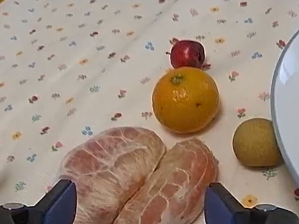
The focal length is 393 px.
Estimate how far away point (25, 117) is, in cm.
29.3
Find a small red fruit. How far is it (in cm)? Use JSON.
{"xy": [187, 54], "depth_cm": 26.4}
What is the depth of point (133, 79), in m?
0.288
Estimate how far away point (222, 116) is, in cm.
23.5
